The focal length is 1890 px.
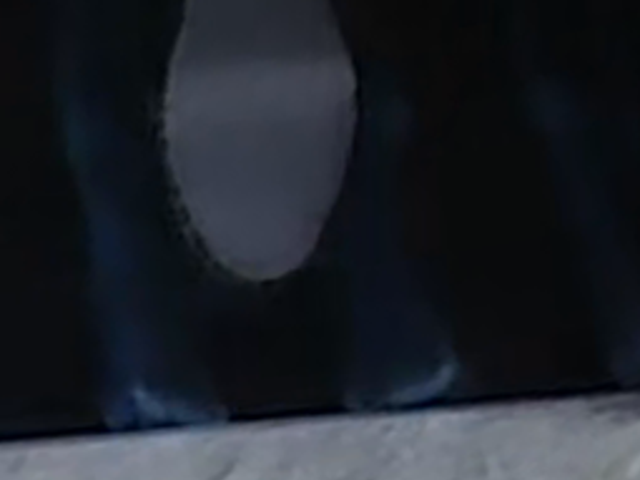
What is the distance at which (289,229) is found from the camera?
73.9 cm

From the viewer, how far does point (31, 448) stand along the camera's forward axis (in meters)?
0.618

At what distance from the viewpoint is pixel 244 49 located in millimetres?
745

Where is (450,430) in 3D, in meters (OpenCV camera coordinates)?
(0.044, 0.064, 0.645)

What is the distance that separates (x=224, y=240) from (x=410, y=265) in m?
0.072

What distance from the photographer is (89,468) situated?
0.613 m

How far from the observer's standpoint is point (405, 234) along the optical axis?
74.0cm

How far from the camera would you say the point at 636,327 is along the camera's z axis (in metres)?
0.752

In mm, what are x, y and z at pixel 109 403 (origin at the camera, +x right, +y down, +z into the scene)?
(-77, 60, 689)

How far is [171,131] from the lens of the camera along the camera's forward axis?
736 mm

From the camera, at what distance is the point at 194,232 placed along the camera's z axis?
73.3 centimetres

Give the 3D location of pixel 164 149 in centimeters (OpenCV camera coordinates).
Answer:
(-6.1, -3.5, 73.5)

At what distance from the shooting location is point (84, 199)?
0.747 meters
